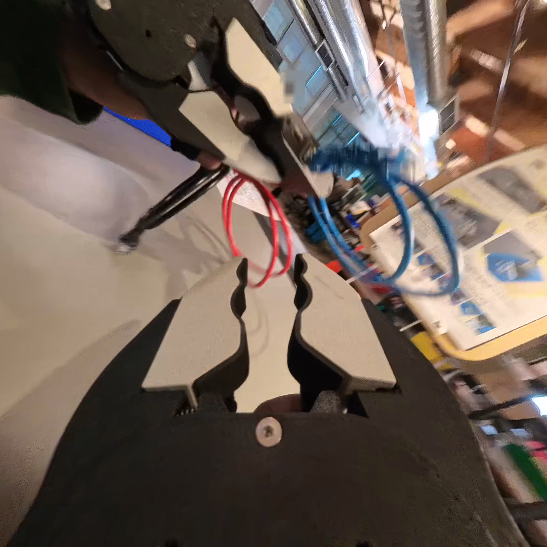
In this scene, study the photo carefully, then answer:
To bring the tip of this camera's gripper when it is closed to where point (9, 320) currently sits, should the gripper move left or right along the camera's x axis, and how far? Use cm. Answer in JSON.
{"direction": "left", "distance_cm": 16.9}

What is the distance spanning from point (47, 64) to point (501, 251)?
62.3 cm

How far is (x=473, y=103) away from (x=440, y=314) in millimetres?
5174

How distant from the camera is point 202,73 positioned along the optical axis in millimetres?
169

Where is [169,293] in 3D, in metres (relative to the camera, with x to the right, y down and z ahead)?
(-0.113, 0.022, 0.248)

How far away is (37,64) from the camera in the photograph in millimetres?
156

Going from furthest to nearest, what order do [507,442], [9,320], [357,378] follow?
[507,442]
[9,320]
[357,378]

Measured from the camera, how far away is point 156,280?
0.810 ft

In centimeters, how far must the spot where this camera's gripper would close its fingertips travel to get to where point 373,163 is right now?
8.8

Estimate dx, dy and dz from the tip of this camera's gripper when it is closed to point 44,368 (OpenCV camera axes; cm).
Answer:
(-14.4, 6.9, 0.1)

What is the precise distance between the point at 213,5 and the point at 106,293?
0.725 ft

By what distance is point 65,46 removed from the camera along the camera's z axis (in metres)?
0.150

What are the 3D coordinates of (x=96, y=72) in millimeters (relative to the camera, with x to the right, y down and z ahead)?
(-119, -135, 155)

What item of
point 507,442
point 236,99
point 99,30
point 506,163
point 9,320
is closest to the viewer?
point 99,30

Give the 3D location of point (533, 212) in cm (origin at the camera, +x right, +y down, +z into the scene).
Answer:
(47.3, -11.0, 41.7)

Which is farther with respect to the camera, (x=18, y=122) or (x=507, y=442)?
(x=507, y=442)

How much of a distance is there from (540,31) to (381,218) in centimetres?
396.3

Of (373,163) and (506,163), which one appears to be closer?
(373,163)

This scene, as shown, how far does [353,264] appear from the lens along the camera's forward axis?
360 mm

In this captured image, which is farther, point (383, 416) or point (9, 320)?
point (9, 320)

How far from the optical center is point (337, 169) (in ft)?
0.552

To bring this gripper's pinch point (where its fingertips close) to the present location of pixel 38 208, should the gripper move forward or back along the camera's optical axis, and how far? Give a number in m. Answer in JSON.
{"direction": "forward", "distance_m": 0.063}

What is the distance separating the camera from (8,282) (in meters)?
0.159

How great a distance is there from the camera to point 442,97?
10.781 feet

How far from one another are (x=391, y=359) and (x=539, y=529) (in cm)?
188.9

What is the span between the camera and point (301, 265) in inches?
4.61
